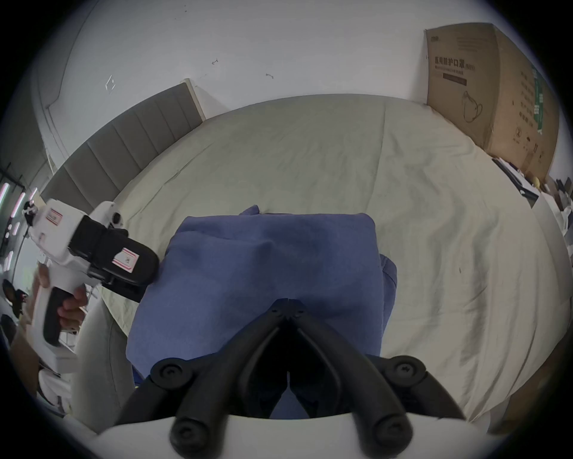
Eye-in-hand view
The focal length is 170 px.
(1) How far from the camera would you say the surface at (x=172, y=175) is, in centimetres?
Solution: Roughly 40.6 cm
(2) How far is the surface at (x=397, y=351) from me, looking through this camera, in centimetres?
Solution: Roughly 9.6 cm
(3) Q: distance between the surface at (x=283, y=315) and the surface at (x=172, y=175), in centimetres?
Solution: Roughly 50.3 cm
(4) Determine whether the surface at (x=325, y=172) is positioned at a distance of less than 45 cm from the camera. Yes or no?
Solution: Yes
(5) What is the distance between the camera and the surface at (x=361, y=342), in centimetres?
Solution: Roughly 8.2 cm
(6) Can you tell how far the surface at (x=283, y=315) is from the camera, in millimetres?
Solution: Roughly 81 mm
